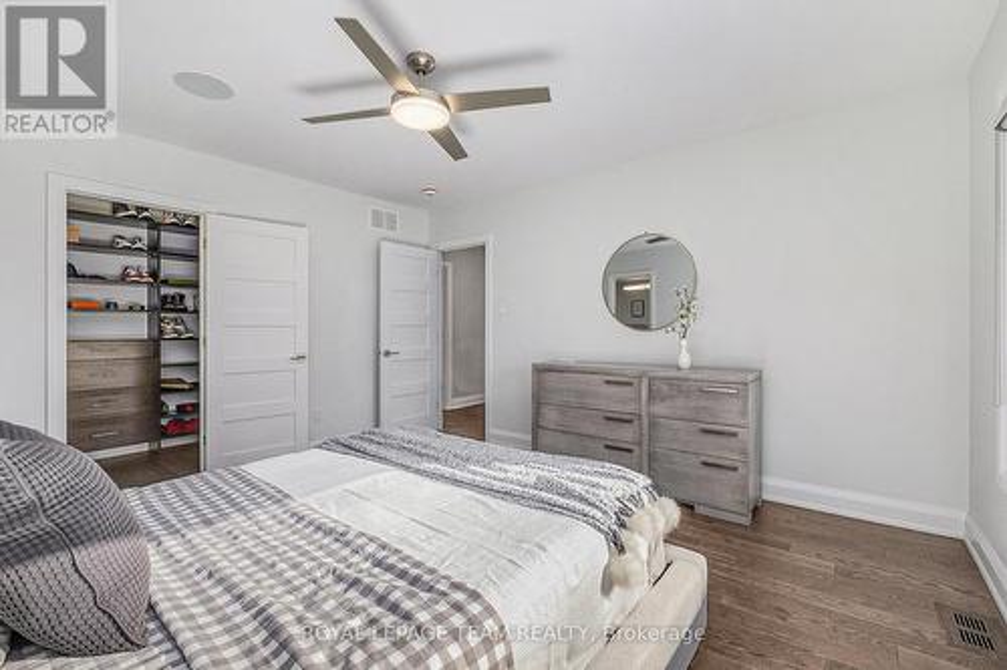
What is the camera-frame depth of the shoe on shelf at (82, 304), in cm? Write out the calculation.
Edges: (67, 305), (101, 305)
Actual size parallel to the image plane ≈ 31.4 cm
Size in the image = 101 - 67 = 34 px
Focal length ≈ 450 px
Depth = focal length * actual size / size in the image = 450 * 31.4 / 34 = 415.6 cm
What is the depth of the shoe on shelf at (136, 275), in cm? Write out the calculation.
Edges: (120, 275), (153, 278)
Actual size parallel to the image plane ≈ 33.0 cm
Size in the image = sqrt((153 - 120)^2 + (278 - 275)^2) = 33 px
Depth = focal length * actual size / size in the image = 450 * 33.0 / 33 = 450.0 cm
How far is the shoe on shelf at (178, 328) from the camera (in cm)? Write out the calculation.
Edges: (159, 331), (195, 331)
Actual size parallel to the image plane ≈ 37.0 cm
Size in the image = 195 - 159 = 36 px
Depth = focal length * actual size / size in the image = 450 * 37.0 / 36 = 462.5 cm
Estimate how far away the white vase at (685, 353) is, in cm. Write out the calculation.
Edges: (684, 338), (684, 369)
Actual size parallel to the image plane ≈ 22.6 cm
Size in the image = 369 - 338 = 31 px
Depth = focal length * actual size / size in the image = 450 * 22.6 / 31 = 328.1 cm
